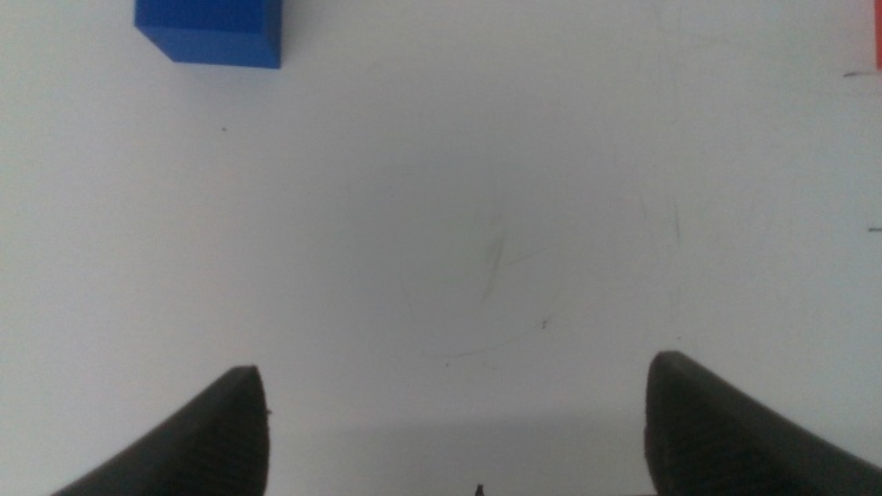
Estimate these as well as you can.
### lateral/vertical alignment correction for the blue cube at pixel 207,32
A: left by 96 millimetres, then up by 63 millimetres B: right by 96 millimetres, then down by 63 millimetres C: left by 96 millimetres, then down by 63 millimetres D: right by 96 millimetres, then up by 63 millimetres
A

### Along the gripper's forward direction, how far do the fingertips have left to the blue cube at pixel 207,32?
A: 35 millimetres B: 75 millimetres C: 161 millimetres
C

